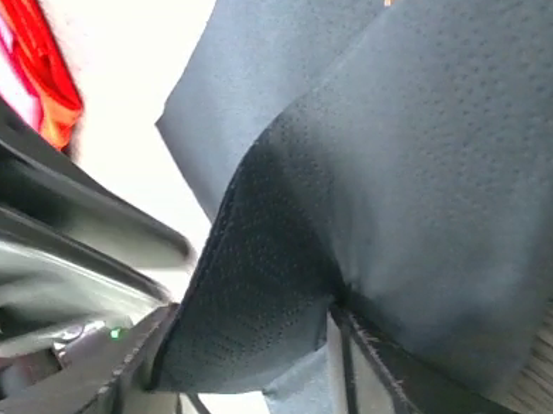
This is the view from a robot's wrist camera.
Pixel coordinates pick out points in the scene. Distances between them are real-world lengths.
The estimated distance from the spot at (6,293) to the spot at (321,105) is 6 in.
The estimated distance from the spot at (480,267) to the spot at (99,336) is 20 in.
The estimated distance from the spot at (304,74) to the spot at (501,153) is 2 in.
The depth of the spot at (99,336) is 21 in.
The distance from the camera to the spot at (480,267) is 4 in.
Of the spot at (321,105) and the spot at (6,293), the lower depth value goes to the spot at (321,105).
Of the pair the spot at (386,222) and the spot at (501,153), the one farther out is the spot at (386,222).
